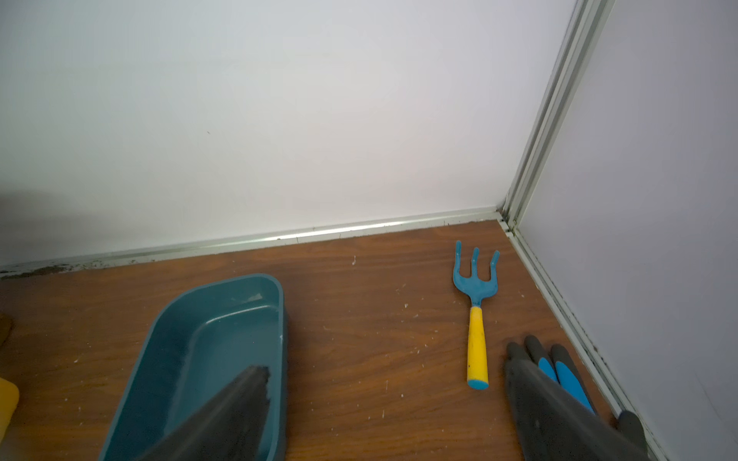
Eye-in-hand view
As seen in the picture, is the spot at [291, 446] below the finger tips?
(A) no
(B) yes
B
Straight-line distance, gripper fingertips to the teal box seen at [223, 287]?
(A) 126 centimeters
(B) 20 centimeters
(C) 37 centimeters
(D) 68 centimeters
C
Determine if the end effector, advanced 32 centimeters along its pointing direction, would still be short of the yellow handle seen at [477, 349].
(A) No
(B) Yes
A
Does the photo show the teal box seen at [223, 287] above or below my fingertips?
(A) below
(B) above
B
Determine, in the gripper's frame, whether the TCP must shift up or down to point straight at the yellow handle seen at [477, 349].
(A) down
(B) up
A
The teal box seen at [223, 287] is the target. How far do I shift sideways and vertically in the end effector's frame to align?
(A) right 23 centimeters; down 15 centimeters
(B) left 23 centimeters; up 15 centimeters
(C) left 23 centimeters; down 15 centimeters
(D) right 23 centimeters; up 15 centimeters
C
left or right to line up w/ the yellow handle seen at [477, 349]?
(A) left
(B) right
B
